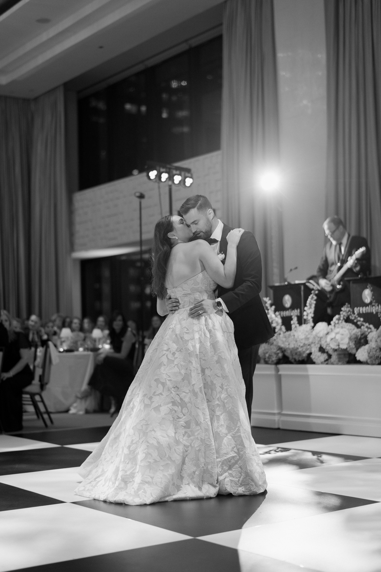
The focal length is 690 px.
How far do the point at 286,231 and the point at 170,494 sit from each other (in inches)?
226

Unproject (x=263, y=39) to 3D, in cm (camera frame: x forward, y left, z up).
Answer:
(874, -92, 310)

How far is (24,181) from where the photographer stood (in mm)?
13102

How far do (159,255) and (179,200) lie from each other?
708 centimetres

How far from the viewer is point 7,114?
13.1 metres

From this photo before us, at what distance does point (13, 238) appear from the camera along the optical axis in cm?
1286

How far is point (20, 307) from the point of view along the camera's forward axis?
12.8 metres

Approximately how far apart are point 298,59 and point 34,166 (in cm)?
639

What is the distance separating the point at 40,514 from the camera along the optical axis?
288 centimetres

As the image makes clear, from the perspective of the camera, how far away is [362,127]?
7469mm

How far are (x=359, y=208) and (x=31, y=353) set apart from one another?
3.83m

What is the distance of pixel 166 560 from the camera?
7.18 ft

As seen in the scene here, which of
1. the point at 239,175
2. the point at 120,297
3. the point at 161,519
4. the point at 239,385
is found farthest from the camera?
the point at 120,297

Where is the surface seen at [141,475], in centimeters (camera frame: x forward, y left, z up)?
(305, 22, -83)

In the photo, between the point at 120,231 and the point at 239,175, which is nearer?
the point at 239,175

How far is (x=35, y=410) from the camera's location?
6879 mm

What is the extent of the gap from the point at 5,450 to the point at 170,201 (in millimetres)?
4397

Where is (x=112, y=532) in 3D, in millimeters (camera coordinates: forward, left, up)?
(2547, 285, -904)

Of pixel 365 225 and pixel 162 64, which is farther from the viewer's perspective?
pixel 162 64

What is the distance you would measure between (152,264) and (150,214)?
24.2ft

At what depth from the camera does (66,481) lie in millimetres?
3660

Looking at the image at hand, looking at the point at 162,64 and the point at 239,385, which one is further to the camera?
the point at 162,64

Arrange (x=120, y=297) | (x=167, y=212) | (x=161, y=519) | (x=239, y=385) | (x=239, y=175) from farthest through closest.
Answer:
(x=120, y=297) → (x=167, y=212) → (x=239, y=175) → (x=239, y=385) → (x=161, y=519)
